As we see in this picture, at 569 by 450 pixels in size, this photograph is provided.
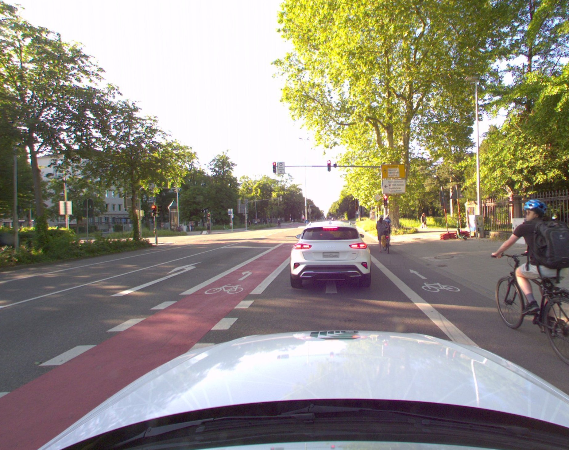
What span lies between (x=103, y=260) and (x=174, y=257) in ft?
12.7

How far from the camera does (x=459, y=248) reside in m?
11.4

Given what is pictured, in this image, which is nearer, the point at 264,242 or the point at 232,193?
the point at 264,242

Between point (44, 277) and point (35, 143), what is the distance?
22.8 feet

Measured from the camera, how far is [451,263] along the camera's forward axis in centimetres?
885

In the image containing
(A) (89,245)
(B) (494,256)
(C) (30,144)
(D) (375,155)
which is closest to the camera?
(B) (494,256)

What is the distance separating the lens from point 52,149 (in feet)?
46.9

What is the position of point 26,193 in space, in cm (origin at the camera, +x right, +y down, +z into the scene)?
(-1865, -229, 2519)

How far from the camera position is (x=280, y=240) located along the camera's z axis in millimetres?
22309

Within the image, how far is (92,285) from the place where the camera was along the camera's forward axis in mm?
8221

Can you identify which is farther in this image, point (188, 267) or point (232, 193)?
point (232, 193)

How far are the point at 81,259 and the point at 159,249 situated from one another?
3806 mm

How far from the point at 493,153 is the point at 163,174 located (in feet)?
71.4

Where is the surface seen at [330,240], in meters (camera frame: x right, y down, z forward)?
(0.99, 0.33, 6.16)

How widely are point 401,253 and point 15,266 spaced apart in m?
16.0

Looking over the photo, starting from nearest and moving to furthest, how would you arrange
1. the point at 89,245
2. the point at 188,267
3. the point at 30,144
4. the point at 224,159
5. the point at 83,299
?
the point at 83,299 < the point at 188,267 < the point at 30,144 < the point at 89,245 < the point at 224,159

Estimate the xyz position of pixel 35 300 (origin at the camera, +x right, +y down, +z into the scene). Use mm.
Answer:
(-4960, 1507, 6987)

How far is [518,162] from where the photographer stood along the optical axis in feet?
44.2

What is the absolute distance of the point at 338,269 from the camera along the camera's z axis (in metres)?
6.11

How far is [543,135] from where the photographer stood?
9.29m

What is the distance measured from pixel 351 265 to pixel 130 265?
9.04m

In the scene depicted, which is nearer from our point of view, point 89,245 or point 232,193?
point 89,245

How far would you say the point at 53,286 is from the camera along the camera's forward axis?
863 centimetres
